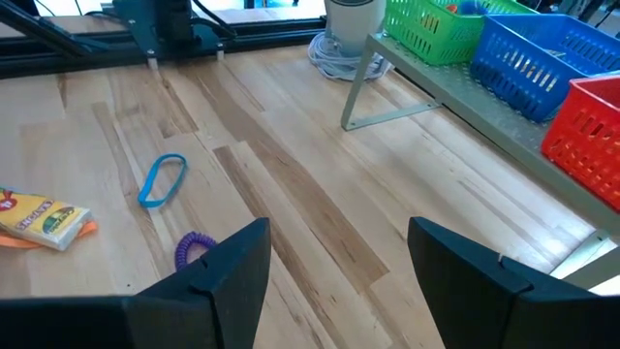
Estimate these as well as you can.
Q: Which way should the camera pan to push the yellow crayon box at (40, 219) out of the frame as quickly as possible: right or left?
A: Right.
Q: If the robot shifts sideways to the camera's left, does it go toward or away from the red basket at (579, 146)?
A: Away from.
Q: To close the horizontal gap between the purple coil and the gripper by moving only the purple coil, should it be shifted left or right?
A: Right.
